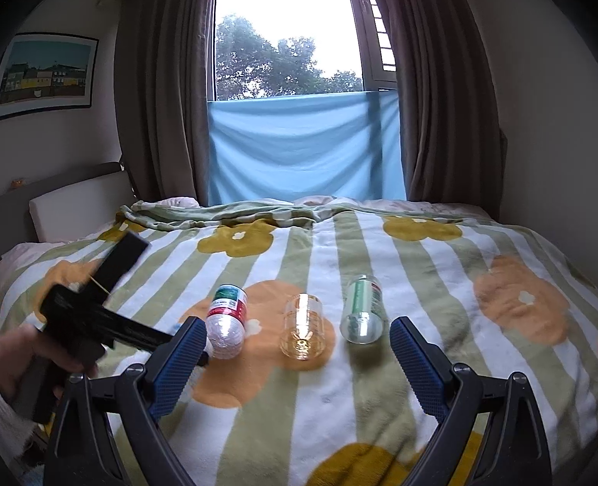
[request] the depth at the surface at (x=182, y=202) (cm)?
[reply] The depth is 101.3 cm.
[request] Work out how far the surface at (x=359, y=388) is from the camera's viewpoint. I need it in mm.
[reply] Somewhere near 247 mm.
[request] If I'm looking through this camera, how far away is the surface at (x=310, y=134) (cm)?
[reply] It's about 119.1 cm away.
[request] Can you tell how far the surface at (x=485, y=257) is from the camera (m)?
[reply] Roughly 0.445 m.
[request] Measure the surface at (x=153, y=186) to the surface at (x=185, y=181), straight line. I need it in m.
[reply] Roughly 0.256 m.
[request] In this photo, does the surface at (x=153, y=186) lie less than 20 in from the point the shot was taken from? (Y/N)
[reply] N
